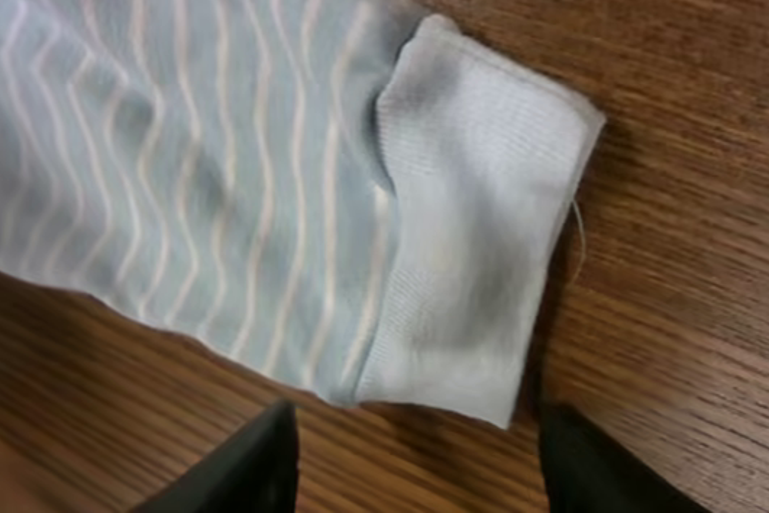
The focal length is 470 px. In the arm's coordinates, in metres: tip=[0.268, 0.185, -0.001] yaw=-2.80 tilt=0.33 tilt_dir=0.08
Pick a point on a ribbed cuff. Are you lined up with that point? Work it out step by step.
Ribbed cuff: at (487, 131)
Spot straight below the gripper: (445, 390)
Gap right in the image ≈ 0.007 m
Gap up in the image ≈ 0.057 m
Image right, in the arm's axes = (cos(yaw), sin(yaw)) = (cos(-2.80), sin(-2.80)) = (-0.942, -0.335)
Image up, in the arm's axes = (-sin(yaw), cos(yaw)) = (0.335, -0.942)
Move = gap right × image right + gap up × image up = 0.007 × (-0.942, -0.335) + 0.057 × (0.335, -0.942) = (0.013, -0.056) m
New position = tip + move = (0.268, 0.185) + (0.013, -0.056) = (0.281, 0.129) m
Distance to move = √(0.013² + (-0.056)²) = 0.057 m
Lined up (within 0.02 m)? 0.057 ≥ 0.02, so no
